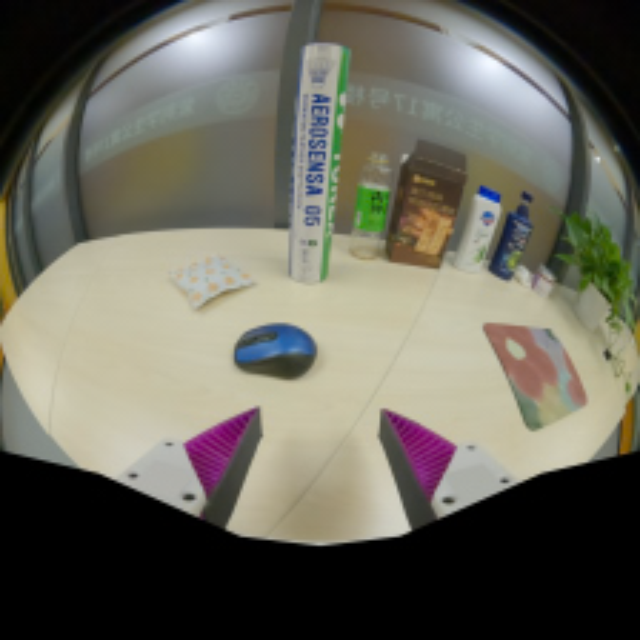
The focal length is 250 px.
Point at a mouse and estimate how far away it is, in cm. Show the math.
Pixel: (287, 352)
Edges: (235, 351), (315, 351)
Apparent size = 315 - 235 = 80 px
Real size: about 8.6 cm
Distance = focal length * real size / apparent size = 250 * 8.6 / 80 = 26.9 cm
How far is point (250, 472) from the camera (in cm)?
18.3
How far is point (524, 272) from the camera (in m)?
0.496
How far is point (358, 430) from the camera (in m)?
0.224
